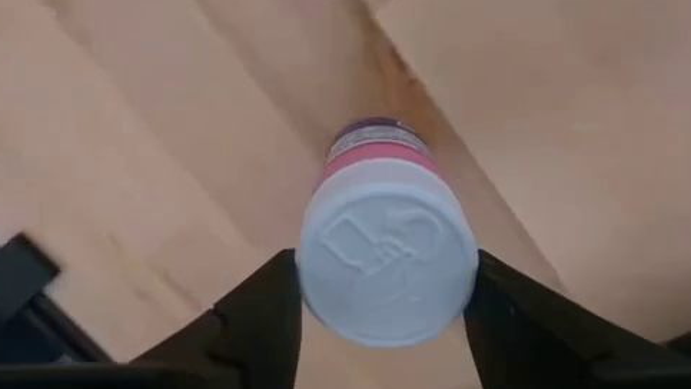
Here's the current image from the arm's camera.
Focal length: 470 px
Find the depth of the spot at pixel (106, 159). 181 millimeters.
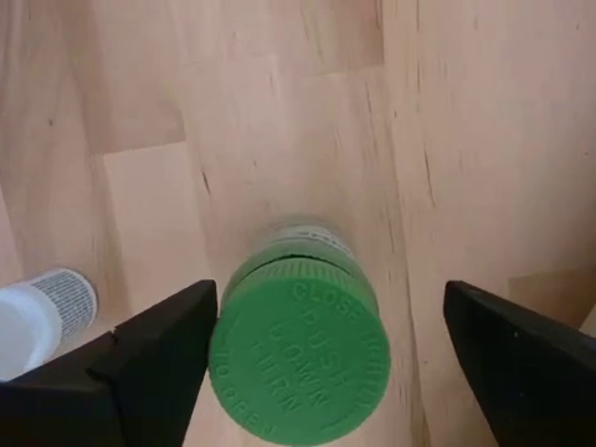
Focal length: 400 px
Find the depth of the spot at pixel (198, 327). 89 millimeters.
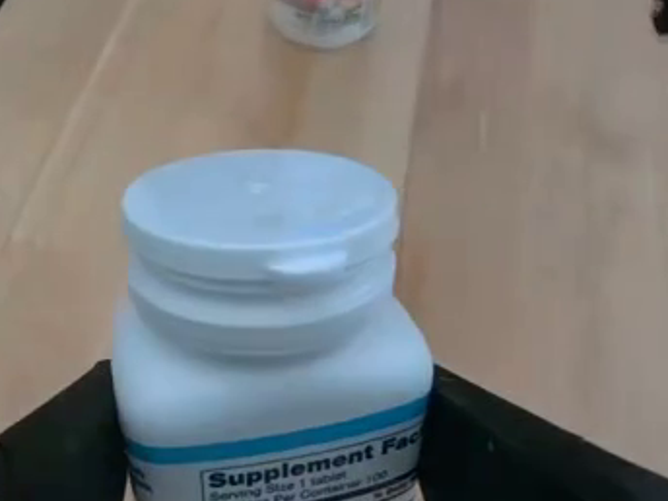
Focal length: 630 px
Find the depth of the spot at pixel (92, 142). 242 millimeters.
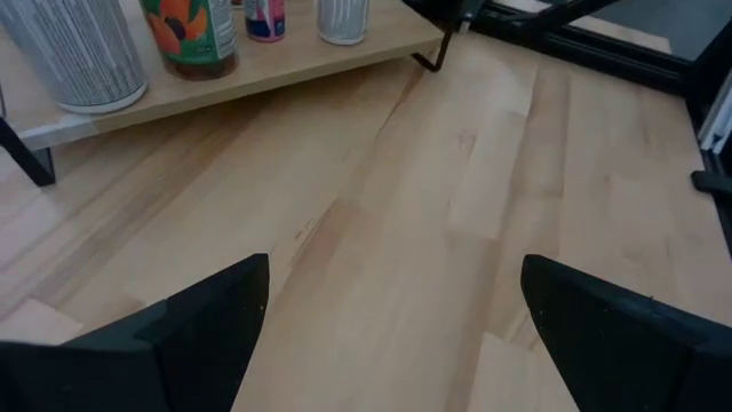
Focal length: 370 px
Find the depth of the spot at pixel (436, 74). 449 millimeters.
